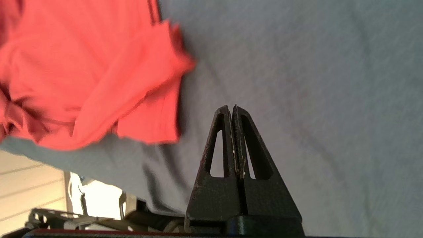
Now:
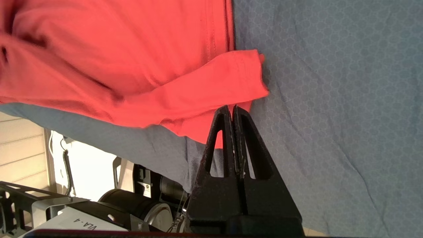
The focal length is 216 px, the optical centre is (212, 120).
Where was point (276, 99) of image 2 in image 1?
[207, 75]
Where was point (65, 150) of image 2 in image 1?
[83, 193]
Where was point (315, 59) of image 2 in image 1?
[241, 22]
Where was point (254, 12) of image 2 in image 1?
out of view
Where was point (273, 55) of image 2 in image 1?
[197, 27]
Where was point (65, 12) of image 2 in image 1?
[32, 37]
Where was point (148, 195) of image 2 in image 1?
hidden
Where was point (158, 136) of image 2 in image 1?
[114, 146]
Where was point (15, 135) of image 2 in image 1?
[37, 180]
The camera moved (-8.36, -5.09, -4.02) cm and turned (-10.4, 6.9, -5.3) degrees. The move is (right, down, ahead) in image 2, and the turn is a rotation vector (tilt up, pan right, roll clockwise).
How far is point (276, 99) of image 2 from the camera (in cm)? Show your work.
Same point in image 1: (207, 75)
Lens distortion: small
Without the rotation = (207, 75) rotated by (10.4, -6.9, 5.3) degrees = (186, 30)
Disparity in x = 186 - 276 = -90 px
Pixels from centre = 186 - 212 = -26 px
Depth = (focal length * move right - pixels from centre * move ahead) / disparity = (216 * (-8.36) - (-26) * (-4.02)) / (-90) = (-1805.76 - 104.52) / (-90) = -1910.28 / (-90) = 21.2 cm
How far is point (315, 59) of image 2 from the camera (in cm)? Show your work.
Same point in image 1: (241, 22)
Lens distortion: small
Without the rotation = (241, 22) rotated by (10.4, -6.9, 5.3) degrees = (228, -26)
Disparity in x = 228 - 315 = -87 px
Pixels from centre = 228 - 212 = 16 px
Depth = (focal length * move right - pixels from centre * move ahead) / disparity = (216 * (-8.36) - 16 * (-4.02)) / (-87) = (-1805.76 - (-64.32)) / (-87) = -1741.44 / (-87) = 20.0 cm
